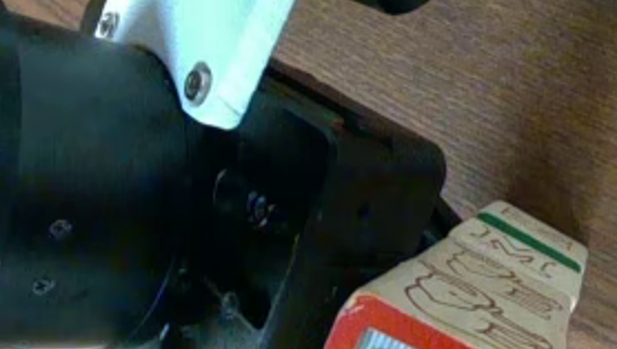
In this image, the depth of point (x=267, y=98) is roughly 12.0 cm.
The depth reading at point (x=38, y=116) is 10.9 cm.
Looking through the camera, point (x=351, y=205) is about 11.0 cm away.
